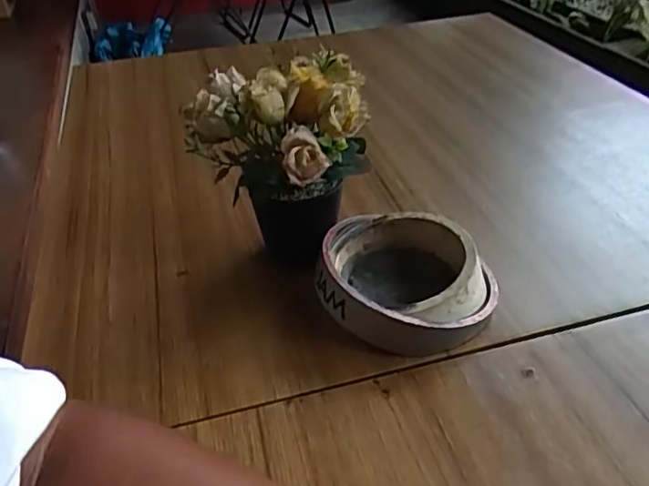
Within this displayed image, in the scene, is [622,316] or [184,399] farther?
[622,316]

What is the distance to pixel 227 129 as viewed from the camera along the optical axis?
406 millimetres

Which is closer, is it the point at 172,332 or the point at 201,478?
the point at 201,478

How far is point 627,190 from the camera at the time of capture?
1.914 feet

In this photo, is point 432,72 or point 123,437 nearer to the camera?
point 123,437

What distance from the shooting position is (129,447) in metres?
0.276

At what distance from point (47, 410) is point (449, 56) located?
1023 millimetres

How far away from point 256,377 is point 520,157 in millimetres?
412

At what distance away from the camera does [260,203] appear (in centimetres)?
44.4

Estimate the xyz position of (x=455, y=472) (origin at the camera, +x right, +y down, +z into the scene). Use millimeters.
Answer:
(76, 133, 337)

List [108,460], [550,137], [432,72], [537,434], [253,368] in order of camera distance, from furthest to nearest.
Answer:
[432,72]
[550,137]
[253,368]
[537,434]
[108,460]

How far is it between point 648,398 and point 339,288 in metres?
0.213

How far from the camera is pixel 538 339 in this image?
418 mm

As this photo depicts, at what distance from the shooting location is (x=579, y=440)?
351mm

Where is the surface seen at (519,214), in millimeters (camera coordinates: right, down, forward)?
(184, -27, 552)

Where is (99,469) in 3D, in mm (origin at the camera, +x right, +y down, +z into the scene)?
(-102, 103, 264)

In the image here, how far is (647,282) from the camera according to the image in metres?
0.466

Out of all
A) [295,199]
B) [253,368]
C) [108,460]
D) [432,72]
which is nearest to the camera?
[108,460]

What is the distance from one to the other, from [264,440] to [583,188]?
411mm

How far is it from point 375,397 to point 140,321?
188 millimetres

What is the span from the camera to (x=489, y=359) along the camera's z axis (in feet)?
1.328

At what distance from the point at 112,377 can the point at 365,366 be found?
6.94 inches

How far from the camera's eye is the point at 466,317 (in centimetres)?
41.3
